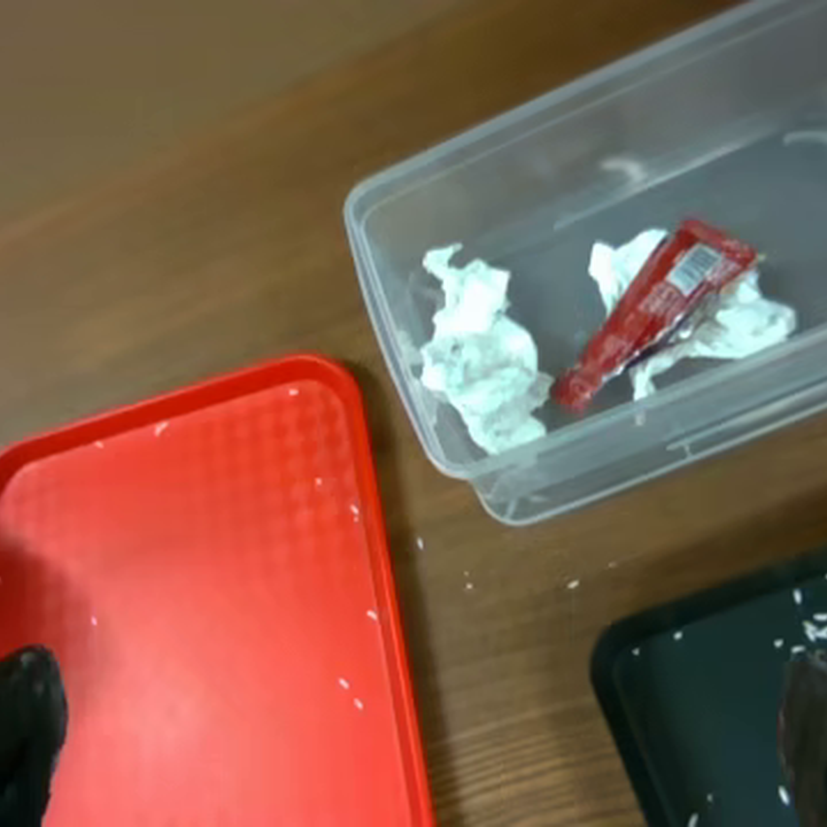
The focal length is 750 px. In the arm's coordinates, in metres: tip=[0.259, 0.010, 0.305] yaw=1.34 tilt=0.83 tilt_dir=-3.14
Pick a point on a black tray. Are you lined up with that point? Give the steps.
Black tray: pixel (685, 662)
Where the gripper would land if lowered vertically: (574, 699)
Gap right in the image ≈ 0.056 m
Gap up in the image ≈ 0.018 m
Image right, in the arm's axes = (cos(yaw), sin(yaw)) = (cos(1.34), sin(1.34)) = (0.229, 0.973)
Image up, in the arm's axes = (-sin(yaw), cos(yaw)) = (-0.973, 0.229)
Move = gap right × image right + gap up × image up = 0.056 × (0.229, 0.973) + 0.018 × (-0.973, 0.229) = (-0.005, 0.059) m
Goal = tip + move = (0.259, 0.010) + (-0.005, 0.059) = (0.254, 0.069) m
Distance to move = √((-0.005)² + 0.059²) = 0.059 m
Lined up (within 0.02 m)? 0.059 ≥ 0.02, so no
